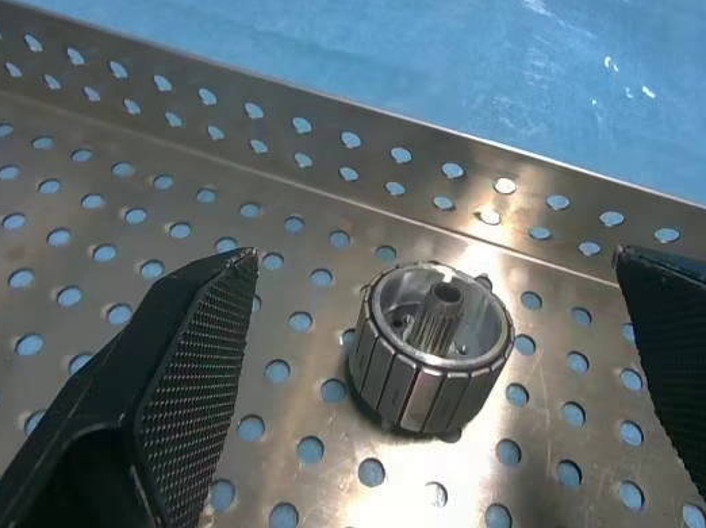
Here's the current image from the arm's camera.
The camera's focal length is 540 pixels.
Prompt: How wide is the metal roller where the fingers would close on it?
Response: Probably around 1.2 inches.

Prompt: I want to know how far the metal roller is from the camera.
Response: Maybe 4.4 inches.

